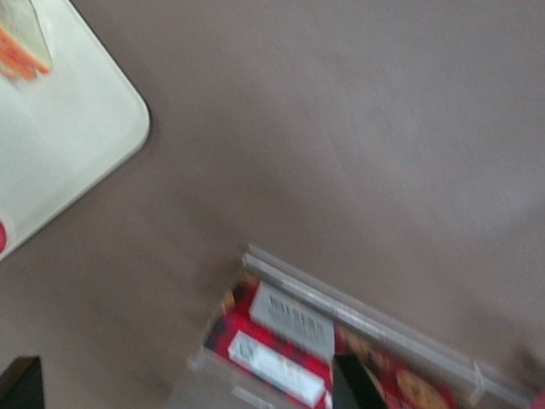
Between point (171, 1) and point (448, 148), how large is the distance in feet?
0.92

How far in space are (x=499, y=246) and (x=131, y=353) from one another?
1.207ft

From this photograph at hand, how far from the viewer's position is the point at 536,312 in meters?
0.46

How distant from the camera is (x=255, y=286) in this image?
0.43 meters

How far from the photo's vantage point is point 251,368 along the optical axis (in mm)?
374

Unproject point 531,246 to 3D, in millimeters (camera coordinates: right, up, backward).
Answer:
(224, -37, -452)

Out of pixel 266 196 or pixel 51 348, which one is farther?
pixel 51 348

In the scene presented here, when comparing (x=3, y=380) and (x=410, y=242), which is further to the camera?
(x=410, y=242)

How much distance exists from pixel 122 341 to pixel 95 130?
219 millimetres

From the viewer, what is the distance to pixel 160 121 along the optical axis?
46.1 cm

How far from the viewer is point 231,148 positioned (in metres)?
0.46

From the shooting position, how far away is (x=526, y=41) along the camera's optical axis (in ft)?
1.40

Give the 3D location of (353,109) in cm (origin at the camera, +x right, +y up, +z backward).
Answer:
(7.1, 8.4, -44.5)

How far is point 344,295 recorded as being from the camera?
0.47m

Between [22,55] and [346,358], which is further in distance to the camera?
[22,55]

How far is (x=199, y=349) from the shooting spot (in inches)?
19.51

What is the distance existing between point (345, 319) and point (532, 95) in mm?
251

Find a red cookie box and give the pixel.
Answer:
(289,350)
